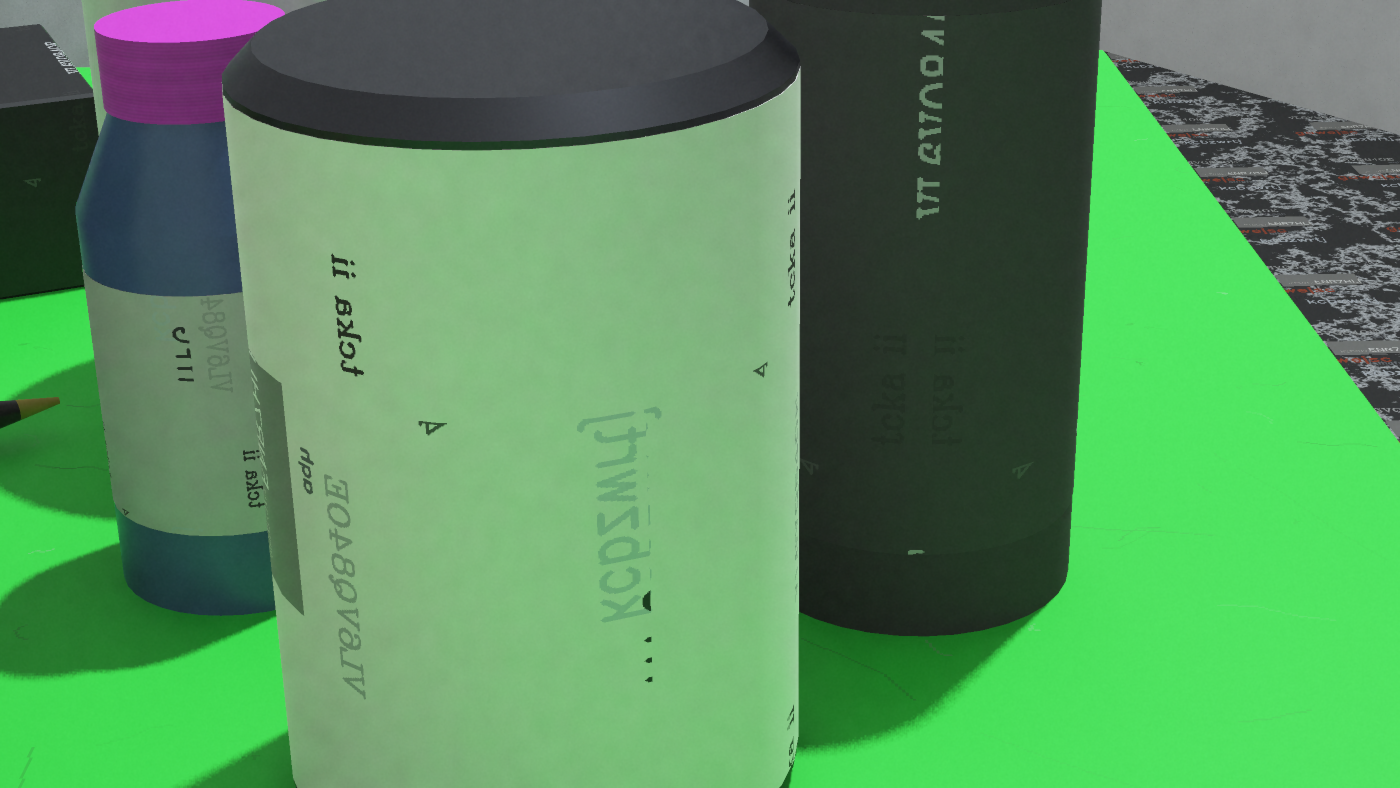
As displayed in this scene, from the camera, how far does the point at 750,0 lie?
338mm

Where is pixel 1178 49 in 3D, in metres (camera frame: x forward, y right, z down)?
(4.253, 0.941, -0.678)

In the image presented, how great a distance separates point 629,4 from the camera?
0.952ft

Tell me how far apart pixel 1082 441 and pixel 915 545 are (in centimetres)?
8.8

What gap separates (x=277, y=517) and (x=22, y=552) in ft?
0.40

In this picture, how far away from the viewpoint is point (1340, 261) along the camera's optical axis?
323.5cm

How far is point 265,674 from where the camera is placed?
346 millimetres

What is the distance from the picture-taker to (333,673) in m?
0.28

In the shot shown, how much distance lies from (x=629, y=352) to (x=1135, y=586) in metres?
0.14

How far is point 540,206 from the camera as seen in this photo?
249 millimetres

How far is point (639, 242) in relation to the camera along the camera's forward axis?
0.833 feet

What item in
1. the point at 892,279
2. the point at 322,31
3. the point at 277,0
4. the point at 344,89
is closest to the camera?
the point at 344,89

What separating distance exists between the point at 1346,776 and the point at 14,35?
1.275 ft

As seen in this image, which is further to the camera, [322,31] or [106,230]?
[106,230]

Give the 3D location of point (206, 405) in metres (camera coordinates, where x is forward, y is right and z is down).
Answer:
(0.349, -0.080, 0.002)

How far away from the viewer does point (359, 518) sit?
269mm

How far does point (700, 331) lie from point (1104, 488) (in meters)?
0.16

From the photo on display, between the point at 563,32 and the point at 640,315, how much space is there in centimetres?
4.3

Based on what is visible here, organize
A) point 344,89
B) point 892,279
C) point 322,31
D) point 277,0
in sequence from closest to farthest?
1. point 344,89
2. point 322,31
3. point 892,279
4. point 277,0

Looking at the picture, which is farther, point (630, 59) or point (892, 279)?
point (892, 279)

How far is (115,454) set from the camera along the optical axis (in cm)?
36.1

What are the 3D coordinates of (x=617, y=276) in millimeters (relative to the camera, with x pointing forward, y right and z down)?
(254, -10, -14)
